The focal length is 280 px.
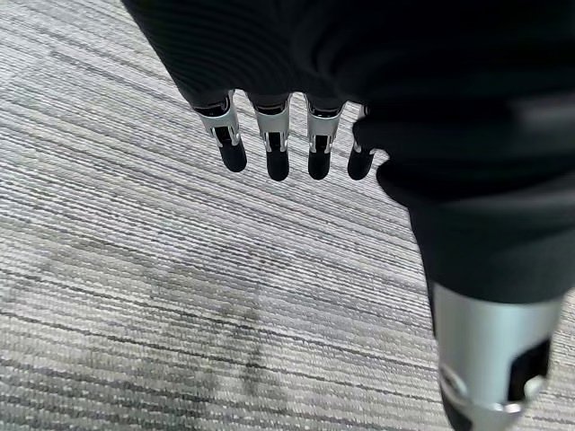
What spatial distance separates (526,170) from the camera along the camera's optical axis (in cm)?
4.8

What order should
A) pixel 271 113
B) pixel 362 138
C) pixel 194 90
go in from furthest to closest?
pixel 271 113 > pixel 194 90 > pixel 362 138

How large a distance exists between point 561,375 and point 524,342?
0.401m

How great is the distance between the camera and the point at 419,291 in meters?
0.321

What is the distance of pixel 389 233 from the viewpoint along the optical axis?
35.6 centimetres

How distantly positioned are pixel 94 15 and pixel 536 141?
51.5 centimetres

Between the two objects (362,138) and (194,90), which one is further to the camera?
(194,90)

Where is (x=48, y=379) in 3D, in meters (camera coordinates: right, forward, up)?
(-0.145, 0.166, -0.088)

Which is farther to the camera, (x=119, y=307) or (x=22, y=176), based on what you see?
(x=22, y=176)

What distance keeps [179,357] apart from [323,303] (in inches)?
5.09

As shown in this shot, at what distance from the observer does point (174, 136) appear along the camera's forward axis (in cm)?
30.5

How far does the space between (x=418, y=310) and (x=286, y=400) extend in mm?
174

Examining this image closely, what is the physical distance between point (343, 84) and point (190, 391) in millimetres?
207

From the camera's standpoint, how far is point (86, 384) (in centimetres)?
17.2

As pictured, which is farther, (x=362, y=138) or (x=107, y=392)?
(x=107, y=392)

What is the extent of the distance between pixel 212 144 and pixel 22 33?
236mm

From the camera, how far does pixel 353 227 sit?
1.106 feet

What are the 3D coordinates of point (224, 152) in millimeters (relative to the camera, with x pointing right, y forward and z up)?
(-40, 160, 45)

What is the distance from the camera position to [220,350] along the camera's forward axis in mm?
211

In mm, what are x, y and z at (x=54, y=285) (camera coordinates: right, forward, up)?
(-163, 192, -36)

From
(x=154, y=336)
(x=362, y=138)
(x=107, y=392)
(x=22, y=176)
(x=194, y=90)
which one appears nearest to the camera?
(x=362, y=138)

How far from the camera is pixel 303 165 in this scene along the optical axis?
1.195ft

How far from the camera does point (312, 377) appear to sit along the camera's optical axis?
0.741 ft
